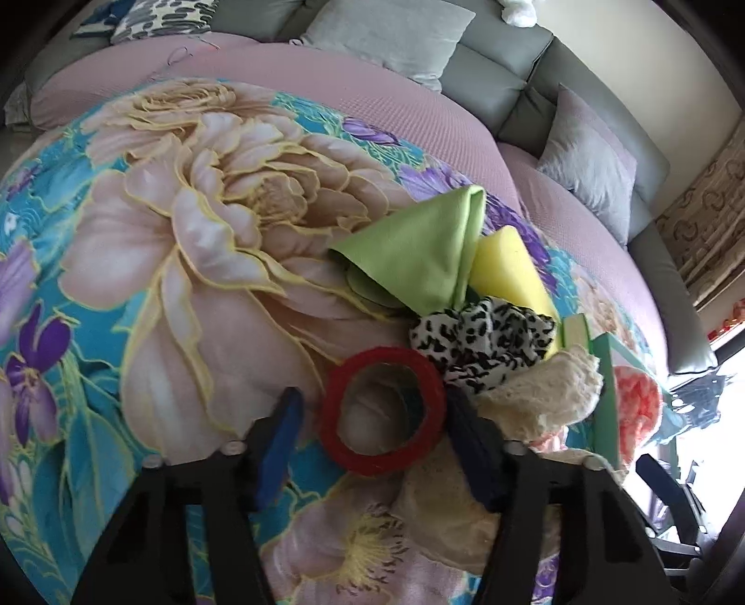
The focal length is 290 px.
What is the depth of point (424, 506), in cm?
9.4
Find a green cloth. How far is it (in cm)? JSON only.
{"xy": [415, 257], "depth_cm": 14.4}
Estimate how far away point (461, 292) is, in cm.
14.8
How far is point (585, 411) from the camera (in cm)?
8.5
